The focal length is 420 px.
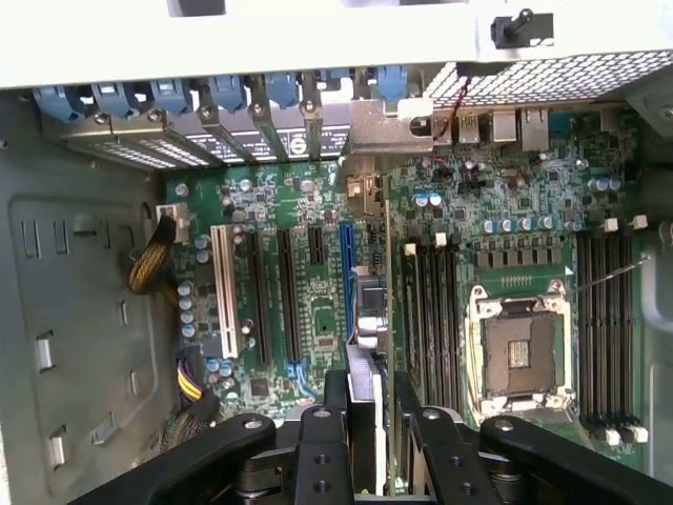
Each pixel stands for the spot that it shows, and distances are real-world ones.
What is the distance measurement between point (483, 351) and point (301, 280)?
0.135 metres

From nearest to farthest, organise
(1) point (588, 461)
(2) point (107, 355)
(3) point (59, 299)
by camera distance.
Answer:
(1) point (588, 461) < (3) point (59, 299) < (2) point (107, 355)

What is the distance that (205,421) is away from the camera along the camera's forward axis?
21.5cm

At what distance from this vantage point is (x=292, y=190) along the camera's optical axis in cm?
27.4

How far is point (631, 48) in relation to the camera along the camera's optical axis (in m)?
0.126

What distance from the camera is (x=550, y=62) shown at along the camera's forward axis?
0.171 metres

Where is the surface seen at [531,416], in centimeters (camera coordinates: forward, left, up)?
(28.7, -13.7, -11.1)

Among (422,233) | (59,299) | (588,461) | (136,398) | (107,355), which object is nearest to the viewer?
(588,461)

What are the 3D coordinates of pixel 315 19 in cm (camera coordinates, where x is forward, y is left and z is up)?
(12.0, 0.6, 6.9)

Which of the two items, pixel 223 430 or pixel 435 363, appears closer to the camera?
pixel 223 430

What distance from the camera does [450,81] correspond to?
0.617 feet

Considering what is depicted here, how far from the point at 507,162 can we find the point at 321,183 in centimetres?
12.6

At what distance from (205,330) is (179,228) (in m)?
0.072

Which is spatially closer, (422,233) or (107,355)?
(107,355)

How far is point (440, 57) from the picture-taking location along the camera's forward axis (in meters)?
0.123

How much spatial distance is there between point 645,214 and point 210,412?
0.307 metres

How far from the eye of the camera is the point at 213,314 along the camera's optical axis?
27.7 centimetres

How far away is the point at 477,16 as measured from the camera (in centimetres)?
12.3

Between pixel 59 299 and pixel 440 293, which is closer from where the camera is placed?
pixel 59 299

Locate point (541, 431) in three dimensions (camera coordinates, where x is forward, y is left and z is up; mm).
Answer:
(97, -49, -41)

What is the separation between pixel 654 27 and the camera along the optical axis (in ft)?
0.413

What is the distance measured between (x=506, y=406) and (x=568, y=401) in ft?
0.150

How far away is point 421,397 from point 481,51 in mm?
224
